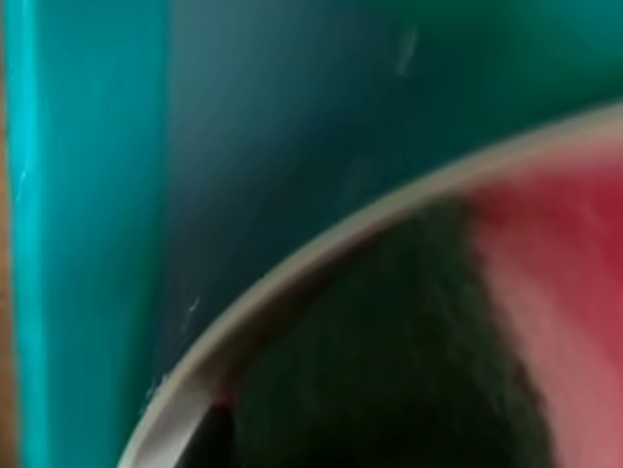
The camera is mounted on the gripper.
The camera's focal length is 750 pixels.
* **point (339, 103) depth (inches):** 3.6
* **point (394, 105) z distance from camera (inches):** 3.5
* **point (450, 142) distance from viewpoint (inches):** 3.5
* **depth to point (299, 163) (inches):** 3.7
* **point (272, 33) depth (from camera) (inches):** 3.5
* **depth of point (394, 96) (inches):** 3.5
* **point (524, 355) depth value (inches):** 3.5
